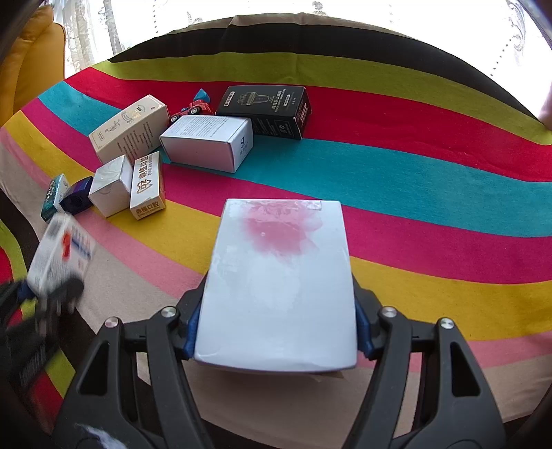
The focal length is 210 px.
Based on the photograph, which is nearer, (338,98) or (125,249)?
(125,249)

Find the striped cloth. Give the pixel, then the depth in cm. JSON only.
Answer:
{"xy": [414, 180], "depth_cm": 14.9}

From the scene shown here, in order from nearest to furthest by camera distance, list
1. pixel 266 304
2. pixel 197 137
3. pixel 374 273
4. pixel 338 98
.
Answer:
pixel 266 304 → pixel 374 273 → pixel 197 137 → pixel 338 98

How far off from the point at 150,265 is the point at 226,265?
2.94 inches

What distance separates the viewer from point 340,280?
8.1 centimetres

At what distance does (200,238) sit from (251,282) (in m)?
0.07

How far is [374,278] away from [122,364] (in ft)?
0.42

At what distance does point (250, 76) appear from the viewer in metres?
0.22

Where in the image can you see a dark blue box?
(78, 199)

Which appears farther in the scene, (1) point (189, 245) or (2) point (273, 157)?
(2) point (273, 157)

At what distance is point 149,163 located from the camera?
0.17 meters

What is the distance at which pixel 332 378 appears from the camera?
0.273 feet

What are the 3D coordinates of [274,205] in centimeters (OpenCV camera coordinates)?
(-0.2, -0.7, 10.6)

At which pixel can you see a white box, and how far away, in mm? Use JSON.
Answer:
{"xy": [207, 142], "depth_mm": 159}

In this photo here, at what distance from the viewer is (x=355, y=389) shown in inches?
3.04

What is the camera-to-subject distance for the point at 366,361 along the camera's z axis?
0.09m

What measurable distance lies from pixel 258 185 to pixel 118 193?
0.12 m

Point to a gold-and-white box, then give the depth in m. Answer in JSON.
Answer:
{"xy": [148, 187], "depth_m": 0.148}

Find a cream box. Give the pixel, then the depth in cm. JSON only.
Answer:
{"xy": [128, 128], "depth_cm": 16.8}

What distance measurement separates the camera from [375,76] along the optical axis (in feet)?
0.58

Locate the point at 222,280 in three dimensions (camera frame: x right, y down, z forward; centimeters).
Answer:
(-2.2, 2.5, 8.1)

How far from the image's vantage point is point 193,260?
4.96 inches

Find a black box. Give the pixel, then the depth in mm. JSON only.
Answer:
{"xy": [269, 107], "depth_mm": 168}
